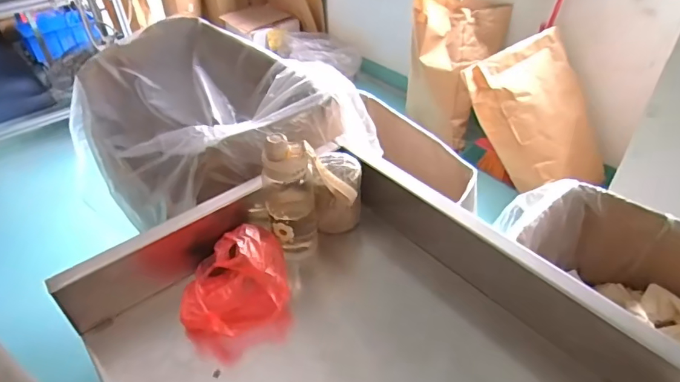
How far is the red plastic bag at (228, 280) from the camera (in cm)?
66.8
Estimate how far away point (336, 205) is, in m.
0.747
